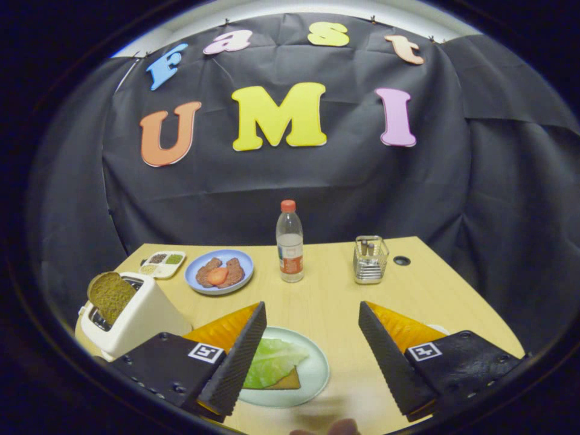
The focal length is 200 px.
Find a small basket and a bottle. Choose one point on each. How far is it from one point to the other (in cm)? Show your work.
Small basket: pixel (370, 260), depth ≈ 46.1 cm
Bottle: pixel (290, 241), depth ≈ 43.8 cm
Difference across the image ≈ 20.3 cm
Depth difference = 46.1 - 43.8 = 2.3 cm
Straight-line distance = √(difference across the image² + depth difference²) = √(20.3² + 2.3²) = 20.4 cm
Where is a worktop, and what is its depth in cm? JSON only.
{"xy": [332, 302], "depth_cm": 40.7}
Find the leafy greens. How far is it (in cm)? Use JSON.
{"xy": [272, 361], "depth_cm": 22.5}
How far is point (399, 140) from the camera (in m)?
0.678
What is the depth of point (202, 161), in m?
0.649
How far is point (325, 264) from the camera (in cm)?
58.1
